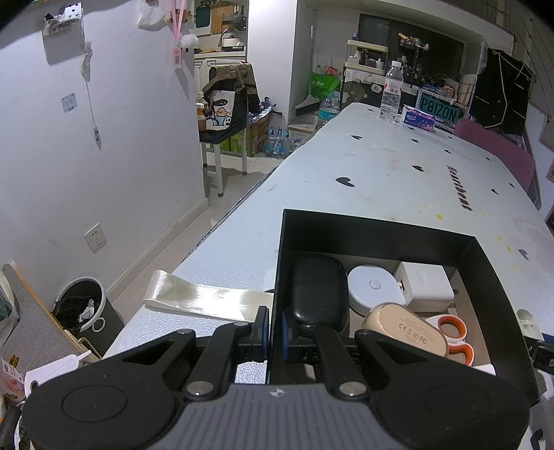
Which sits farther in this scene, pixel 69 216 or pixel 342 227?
pixel 69 216

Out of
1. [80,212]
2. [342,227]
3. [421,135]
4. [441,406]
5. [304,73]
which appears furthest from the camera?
[304,73]

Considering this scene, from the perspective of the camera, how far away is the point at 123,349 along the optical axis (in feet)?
0.570

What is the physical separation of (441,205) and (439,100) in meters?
1.707

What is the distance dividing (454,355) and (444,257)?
0.322ft

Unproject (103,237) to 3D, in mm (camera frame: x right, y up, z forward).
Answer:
(-706, 61, 881)

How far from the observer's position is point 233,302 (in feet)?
0.705

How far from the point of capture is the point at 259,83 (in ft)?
6.118

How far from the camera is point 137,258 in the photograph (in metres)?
1.112

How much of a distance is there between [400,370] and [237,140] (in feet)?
6.928

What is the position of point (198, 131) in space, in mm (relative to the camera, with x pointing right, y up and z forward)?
(-434, 681, 1287)

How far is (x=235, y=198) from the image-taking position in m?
1.633

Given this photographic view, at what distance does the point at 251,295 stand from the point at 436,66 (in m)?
2.296

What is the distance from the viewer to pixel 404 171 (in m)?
0.449

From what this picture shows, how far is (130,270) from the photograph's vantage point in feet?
3.520

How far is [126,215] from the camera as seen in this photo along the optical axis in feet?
3.172

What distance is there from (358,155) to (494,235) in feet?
1.013

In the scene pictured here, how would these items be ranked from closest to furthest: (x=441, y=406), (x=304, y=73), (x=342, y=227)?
(x=441, y=406) → (x=342, y=227) → (x=304, y=73)

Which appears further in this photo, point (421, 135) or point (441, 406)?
point (421, 135)

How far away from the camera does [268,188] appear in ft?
1.168

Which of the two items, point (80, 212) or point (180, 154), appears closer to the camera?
point (80, 212)

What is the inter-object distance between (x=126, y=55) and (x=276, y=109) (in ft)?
5.106

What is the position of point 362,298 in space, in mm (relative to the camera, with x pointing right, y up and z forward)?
(72, -39, 207)
